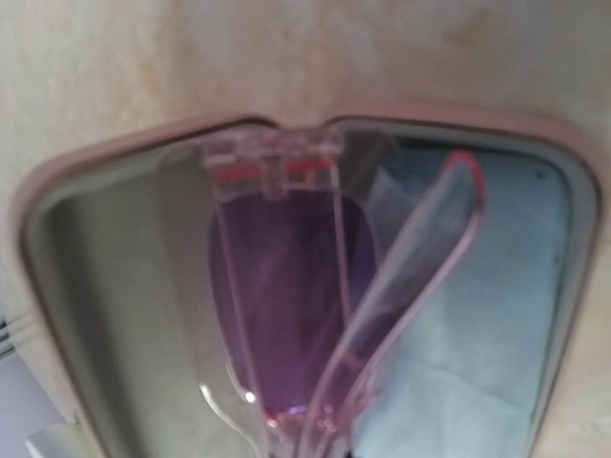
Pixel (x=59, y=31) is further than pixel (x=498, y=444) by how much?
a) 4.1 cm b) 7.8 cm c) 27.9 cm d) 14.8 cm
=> b
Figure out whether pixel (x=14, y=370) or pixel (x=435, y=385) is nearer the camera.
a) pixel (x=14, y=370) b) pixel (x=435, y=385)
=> b
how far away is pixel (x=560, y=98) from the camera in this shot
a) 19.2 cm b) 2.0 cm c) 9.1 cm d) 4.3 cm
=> c
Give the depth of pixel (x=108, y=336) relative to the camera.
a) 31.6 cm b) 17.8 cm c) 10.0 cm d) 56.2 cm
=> c
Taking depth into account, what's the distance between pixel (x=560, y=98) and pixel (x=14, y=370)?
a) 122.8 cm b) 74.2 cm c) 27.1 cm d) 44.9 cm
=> b
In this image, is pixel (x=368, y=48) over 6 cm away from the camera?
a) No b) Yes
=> b
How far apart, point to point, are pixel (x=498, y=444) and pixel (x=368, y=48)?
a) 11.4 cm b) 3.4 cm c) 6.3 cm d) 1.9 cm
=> a
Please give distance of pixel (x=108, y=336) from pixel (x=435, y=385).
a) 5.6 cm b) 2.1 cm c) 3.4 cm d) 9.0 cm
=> d
